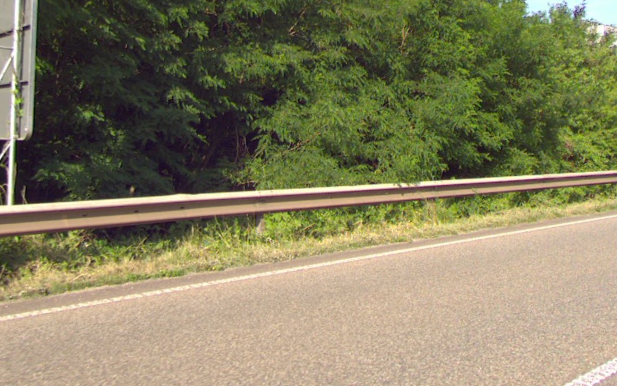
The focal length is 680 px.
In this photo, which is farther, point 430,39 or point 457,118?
point 430,39

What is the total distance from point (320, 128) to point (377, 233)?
4843mm

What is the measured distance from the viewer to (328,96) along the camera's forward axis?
1573 cm

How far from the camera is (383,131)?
16.5 meters

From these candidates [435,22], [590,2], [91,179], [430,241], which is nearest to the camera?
[430,241]

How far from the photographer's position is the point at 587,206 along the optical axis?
48.4 feet

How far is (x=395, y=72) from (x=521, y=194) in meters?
4.32

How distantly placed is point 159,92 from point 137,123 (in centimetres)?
88

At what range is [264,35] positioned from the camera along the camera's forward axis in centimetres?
1832

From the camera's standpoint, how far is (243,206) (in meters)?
8.80

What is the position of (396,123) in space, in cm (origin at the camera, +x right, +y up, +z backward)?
(207, 164, -1649)

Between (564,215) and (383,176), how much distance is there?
3.48m

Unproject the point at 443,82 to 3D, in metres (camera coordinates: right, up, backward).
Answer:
(3.14, 2.51, -16.16)

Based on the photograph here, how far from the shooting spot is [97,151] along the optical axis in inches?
497

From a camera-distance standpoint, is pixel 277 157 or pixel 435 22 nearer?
pixel 277 157

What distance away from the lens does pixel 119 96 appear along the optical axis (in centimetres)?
1238

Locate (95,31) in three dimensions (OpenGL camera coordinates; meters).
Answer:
(-3.77, 2.74, -11.46)

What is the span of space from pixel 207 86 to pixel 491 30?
22.6 feet

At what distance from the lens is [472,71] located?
56.0 ft

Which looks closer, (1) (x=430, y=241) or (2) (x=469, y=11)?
(1) (x=430, y=241)

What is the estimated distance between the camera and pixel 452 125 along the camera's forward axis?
627 inches

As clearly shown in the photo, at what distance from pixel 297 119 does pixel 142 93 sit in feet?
13.0

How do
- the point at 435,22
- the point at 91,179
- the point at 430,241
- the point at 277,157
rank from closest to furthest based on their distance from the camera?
the point at 430,241, the point at 91,179, the point at 277,157, the point at 435,22
